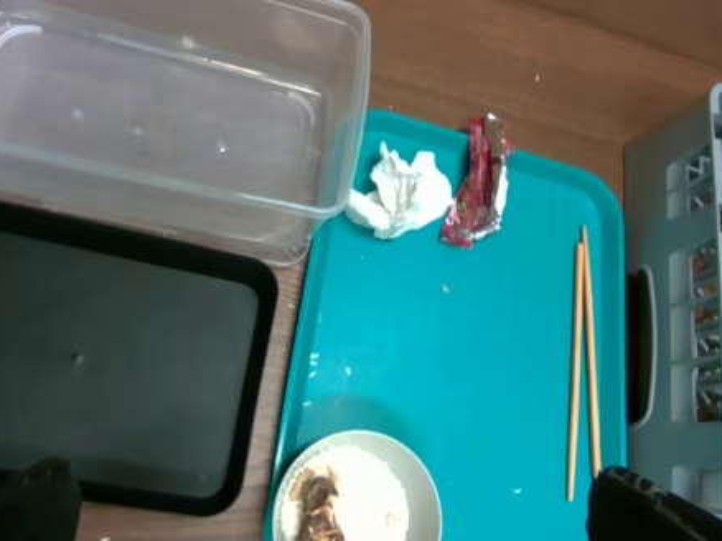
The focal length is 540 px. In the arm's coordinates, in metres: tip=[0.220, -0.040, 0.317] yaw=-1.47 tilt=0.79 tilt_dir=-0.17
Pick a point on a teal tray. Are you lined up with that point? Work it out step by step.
Teal tray: pixel (431, 362)
Where the gripper would land if lowered vertically: (219, 466)
Error right in the image ≈ 0.171 m
Error up in the image ≈ 0.086 m
Image right, in the arm's axes = (cos(yaw), sin(yaw)) = (cos(-1.47), sin(-1.47)) = (0.101, -0.995)
Image up, in the arm's axes = (-sin(yaw), cos(yaw)) = (0.995, 0.101)
Move = error right × image right + error up × image up = 0.171 × (0.101, -0.995) + 0.086 × (0.995, 0.101) = (0.103, -0.161) m
New position = tip + move = (0.220, -0.040) + (0.103, -0.161) = (0.323, -0.201) m
Distance to move = √(0.103² + (-0.161)²) = 0.191 m
Lined up (within 0.02 m)? 0.191 ≥ 0.02, so no
